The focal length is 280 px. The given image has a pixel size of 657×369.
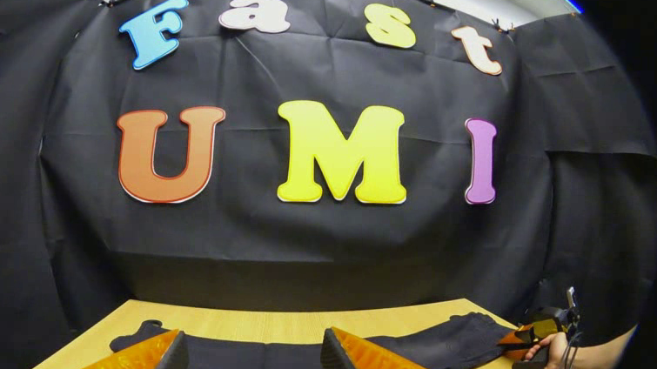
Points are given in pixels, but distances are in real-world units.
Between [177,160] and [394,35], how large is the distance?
2.658 ft

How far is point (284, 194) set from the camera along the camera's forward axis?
26.43 inches

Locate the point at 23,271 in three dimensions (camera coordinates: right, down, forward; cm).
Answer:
(-80.8, 23.7, 36.8)

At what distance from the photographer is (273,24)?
2.351ft

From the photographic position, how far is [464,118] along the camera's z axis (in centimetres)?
76.0

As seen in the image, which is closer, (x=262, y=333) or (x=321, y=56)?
(x=262, y=333)

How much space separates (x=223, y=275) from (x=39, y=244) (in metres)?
0.576

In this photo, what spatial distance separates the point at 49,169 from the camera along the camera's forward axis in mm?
505

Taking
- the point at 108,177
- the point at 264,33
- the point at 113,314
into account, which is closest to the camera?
the point at 113,314

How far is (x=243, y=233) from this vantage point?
2.114 feet

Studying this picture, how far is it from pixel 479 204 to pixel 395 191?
0.296 meters

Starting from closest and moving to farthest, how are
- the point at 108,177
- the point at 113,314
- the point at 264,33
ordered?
the point at 113,314 < the point at 108,177 < the point at 264,33

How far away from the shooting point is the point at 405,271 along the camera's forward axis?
0.733m

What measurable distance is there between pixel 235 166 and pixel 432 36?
0.853m

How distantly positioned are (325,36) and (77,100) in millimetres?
789

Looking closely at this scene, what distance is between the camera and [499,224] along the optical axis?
78.6cm

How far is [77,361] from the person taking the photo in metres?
0.243

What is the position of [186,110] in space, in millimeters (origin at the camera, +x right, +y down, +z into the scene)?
(-355, -232, 639)

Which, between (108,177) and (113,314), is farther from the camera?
(108,177)

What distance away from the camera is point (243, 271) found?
2.092ft

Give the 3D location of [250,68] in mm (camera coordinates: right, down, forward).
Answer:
(-193, -371, 688)

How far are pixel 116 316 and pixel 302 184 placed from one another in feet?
2.044

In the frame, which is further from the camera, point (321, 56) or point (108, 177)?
point (321, 56)
